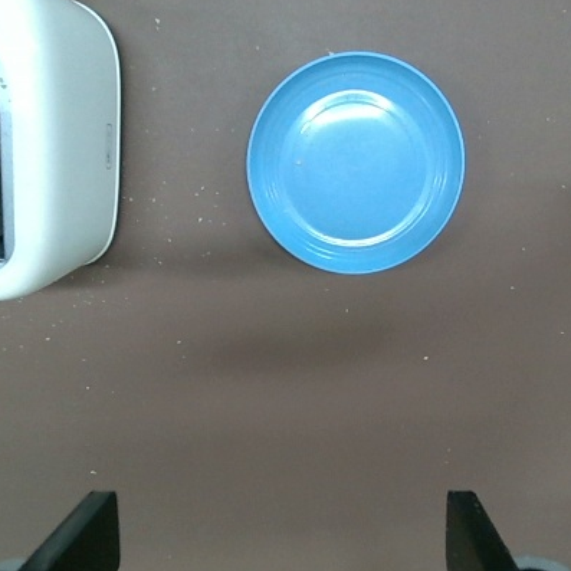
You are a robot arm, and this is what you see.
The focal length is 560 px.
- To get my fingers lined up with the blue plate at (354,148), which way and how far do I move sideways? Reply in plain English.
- Something like 42 millimeters right.
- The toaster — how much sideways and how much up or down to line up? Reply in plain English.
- 177 millimeters left and 189 millimeters up, roughly.
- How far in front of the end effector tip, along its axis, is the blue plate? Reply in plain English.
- 369 millimeters more.
